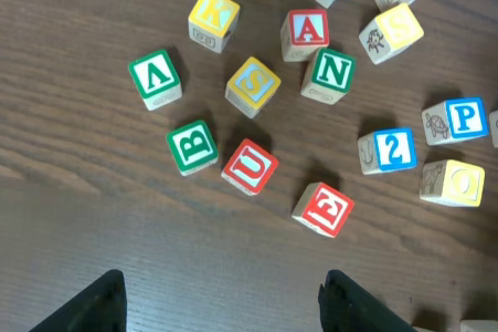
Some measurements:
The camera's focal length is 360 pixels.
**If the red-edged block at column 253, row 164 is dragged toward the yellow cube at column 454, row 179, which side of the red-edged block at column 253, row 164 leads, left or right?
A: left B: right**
B

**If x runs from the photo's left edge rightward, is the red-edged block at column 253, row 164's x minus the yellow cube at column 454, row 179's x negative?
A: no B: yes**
B

